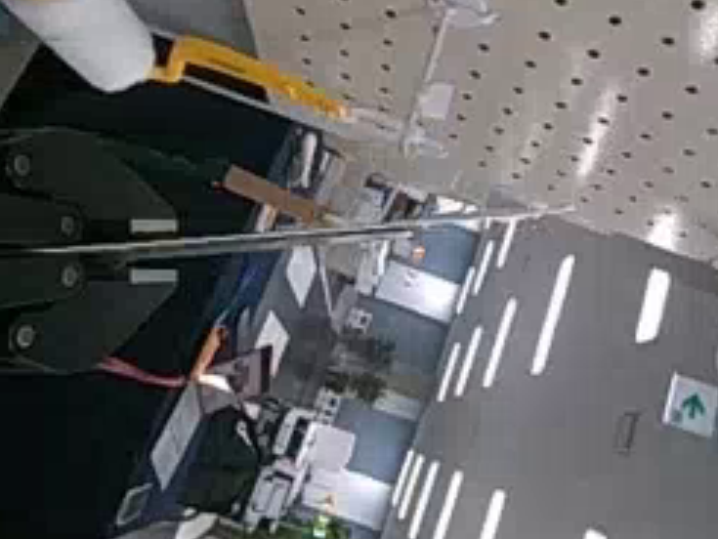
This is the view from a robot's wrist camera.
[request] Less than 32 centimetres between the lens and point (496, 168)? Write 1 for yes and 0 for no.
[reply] 0
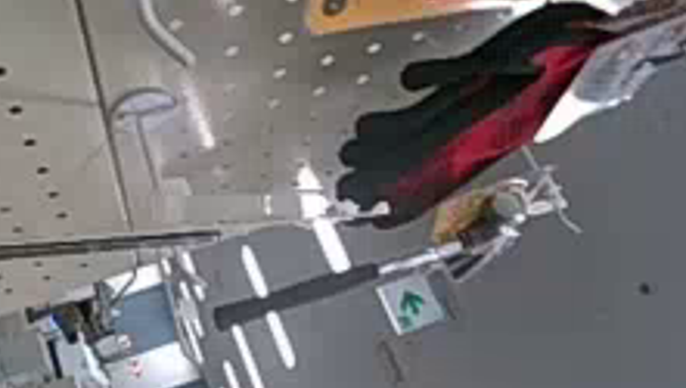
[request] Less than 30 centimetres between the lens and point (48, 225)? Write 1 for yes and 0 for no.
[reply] 0
